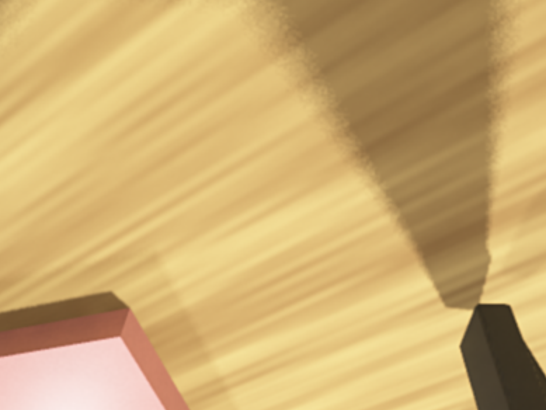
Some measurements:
> quick q: the spot at pixel (69, 94) under 40 mm from the cam?
(a) No
(b) Yes
a
> Looking at this photo, what's the depth of the spot at pixel (459, 174)?
(a) 171 mm
(b) 99 mm
b
> How far away does the spot at pixel (94, 69) sit from the point where this was shot?
(a) 191 mm
(b) 93 mm
b
> Find the distance between the spot at pixel (428, 86) and the camera.
(a) 91 mm
(b) 42 mm
(c) 20 mm
a
> Judge whether the spot at pixel (235, 386) lies more than 100 mm away from the camera.
(a) Yes
(b) No
a
> depth from camera for the spot at pixel (511, 62)
(a) 386 mm
(b) 807 mm
(c) 184 mm
(d) 88 mm
d
